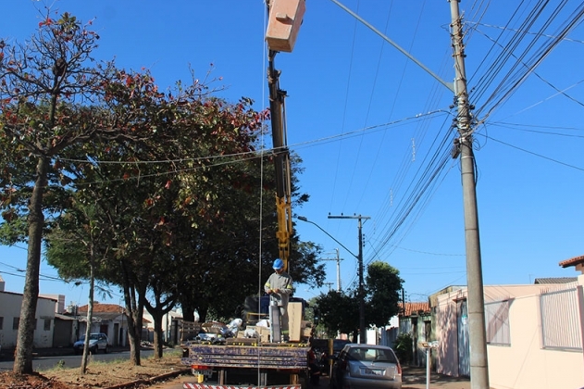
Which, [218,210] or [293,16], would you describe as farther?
[218,210]

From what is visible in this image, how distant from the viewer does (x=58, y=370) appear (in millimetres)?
16942

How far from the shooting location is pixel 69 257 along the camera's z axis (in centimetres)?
2373

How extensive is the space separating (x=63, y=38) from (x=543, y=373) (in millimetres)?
13349

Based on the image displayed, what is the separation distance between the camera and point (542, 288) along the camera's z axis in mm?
21696

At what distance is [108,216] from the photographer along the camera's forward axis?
17930mm

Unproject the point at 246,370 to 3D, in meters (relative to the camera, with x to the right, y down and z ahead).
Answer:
(-0.95, 3.68, 12.54)

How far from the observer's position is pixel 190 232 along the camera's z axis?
22495 mm

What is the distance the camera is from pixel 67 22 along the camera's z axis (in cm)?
1367

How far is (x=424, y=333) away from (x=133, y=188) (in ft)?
63.4

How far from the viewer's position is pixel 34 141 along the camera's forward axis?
13.8 meters

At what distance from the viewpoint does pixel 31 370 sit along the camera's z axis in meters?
13.2

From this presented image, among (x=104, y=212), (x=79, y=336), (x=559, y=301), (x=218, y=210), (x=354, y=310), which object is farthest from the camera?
(x=79, y=336)

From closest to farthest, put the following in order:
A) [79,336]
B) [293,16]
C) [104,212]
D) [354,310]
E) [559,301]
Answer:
[293,16] < [559,301] < [104,212] < [354,310] < [79,336]

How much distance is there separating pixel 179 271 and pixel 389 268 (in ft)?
65.6

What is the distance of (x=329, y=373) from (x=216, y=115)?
480 inches

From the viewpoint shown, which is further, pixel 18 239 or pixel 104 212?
pixel 18 239

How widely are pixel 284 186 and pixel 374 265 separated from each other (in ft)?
85.3

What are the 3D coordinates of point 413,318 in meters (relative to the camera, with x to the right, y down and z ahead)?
(6.68, 6.82, 33.51)

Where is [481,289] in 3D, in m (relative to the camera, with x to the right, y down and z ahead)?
(3.10, 1.55, 9.97)

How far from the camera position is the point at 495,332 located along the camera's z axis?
17.3 meters

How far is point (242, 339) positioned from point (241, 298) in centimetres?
1848

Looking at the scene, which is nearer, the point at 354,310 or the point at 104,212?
the point at 104,212
